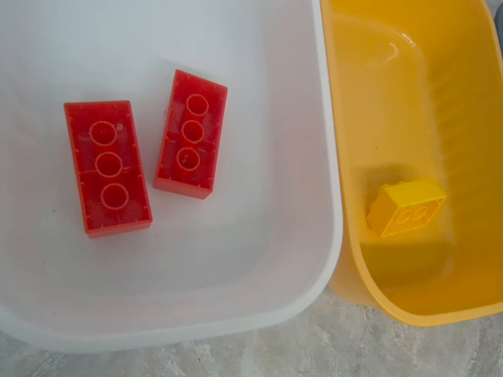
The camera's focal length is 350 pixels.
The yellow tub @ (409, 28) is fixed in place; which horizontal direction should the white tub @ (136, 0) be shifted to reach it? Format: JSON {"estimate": "right"}
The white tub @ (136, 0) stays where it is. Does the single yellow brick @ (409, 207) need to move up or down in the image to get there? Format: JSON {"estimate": "up"}
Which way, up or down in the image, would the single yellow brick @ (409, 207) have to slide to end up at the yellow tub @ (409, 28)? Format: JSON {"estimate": "up"}
